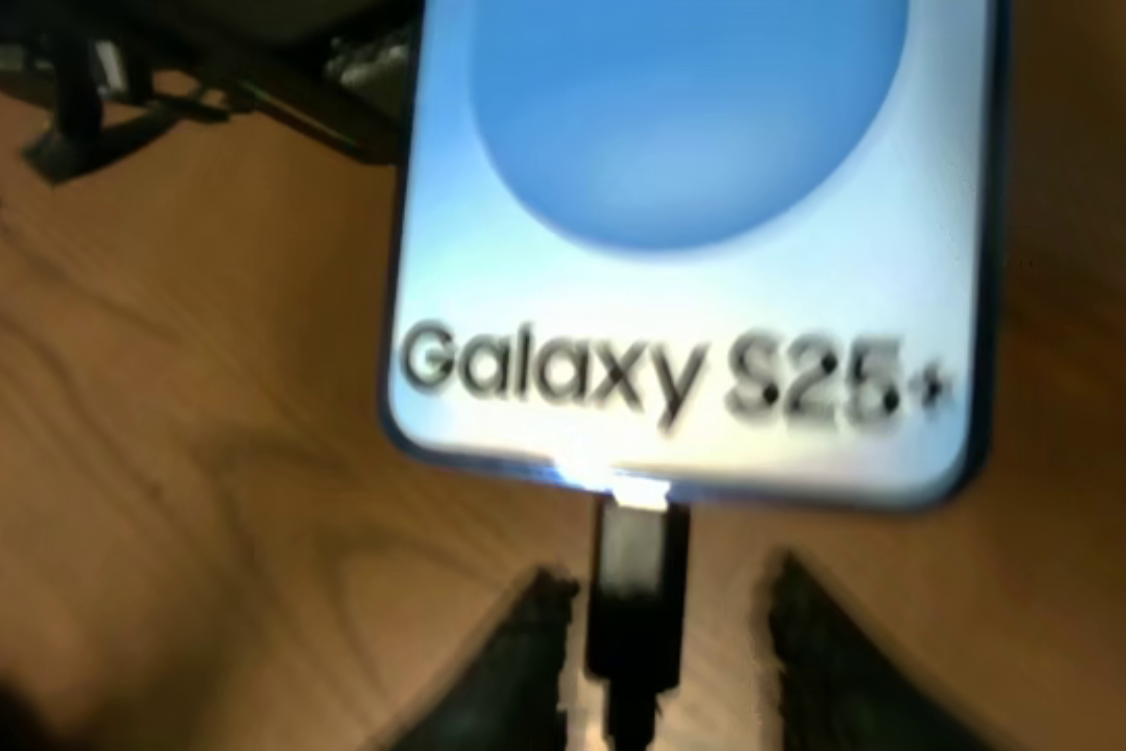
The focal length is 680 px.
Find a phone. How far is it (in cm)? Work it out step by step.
Pixel: (693, 316)
Edges: (395, 236), (999, 256)
Size in the image = sqrt((999 - 395)^2 + (256 - 236)^2) = 604 px
Actual size ≈ 7.2 cm
Depth = focal length * actual size / size in the image = 680 * 7.2 / 604 = 8.1 cm
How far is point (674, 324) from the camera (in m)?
0.075
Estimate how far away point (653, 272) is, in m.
0.076
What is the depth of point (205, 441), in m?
0.350
